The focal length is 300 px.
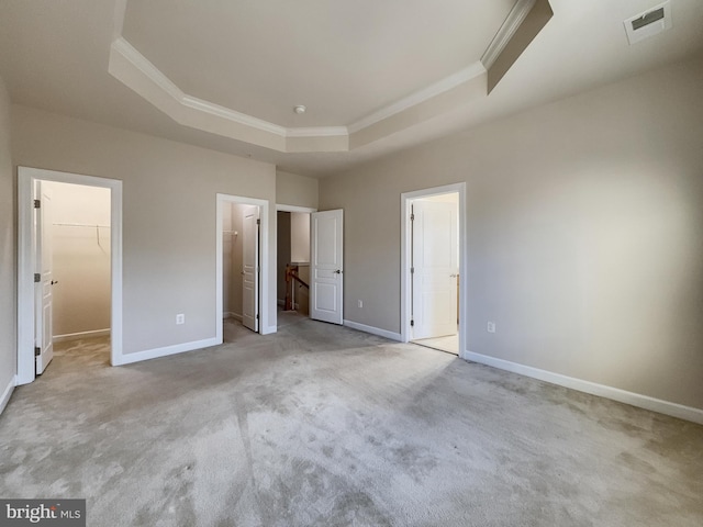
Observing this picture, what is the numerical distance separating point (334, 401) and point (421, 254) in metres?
2.52

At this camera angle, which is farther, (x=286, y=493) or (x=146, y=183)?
(x=146, y=183)

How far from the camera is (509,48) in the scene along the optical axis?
2.35m

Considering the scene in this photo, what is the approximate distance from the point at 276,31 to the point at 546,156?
271 centimetres

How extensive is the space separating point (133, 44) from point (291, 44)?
1.27 meters

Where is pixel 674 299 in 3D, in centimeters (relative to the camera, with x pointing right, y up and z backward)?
(255, -28, -234)

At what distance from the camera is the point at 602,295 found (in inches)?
105

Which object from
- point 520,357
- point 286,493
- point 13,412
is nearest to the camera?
point 286,493

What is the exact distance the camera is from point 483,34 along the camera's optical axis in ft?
7.67

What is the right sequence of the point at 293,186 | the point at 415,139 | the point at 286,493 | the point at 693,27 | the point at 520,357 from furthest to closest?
the point at 293,186
the point at 415,139
the point at 520,357
the point at 693,27
the point at 286,493

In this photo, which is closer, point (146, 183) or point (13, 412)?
point (13, 412)

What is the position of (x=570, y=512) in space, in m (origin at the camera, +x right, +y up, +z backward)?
(1.08, -1.23, -1.47)

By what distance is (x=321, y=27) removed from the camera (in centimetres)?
225

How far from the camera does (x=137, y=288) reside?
3.55 meters

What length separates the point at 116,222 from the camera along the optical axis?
3410 millimetres

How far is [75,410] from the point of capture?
2412 mm

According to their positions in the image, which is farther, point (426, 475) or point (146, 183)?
point (146, 183)

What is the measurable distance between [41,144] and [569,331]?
551 cm

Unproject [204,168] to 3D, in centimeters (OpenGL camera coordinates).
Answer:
(-201, 130, -407)

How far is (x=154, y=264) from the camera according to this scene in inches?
144

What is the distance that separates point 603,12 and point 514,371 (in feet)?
10.0

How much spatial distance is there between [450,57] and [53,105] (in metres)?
3.77

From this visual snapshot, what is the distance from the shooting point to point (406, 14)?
213 cm
